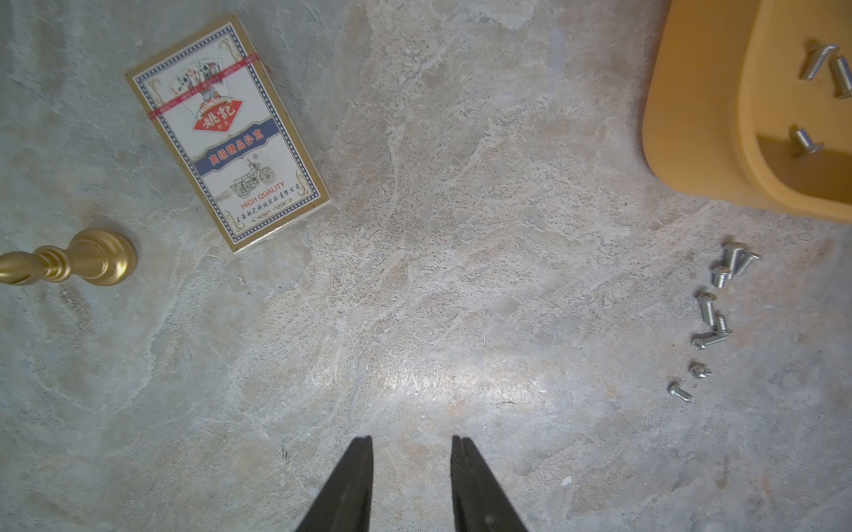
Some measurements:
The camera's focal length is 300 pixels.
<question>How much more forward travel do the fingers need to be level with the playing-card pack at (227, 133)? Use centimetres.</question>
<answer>Looks like 9.4 cm.</answer>
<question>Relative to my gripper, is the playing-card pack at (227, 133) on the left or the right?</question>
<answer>Looks like left.</answer>
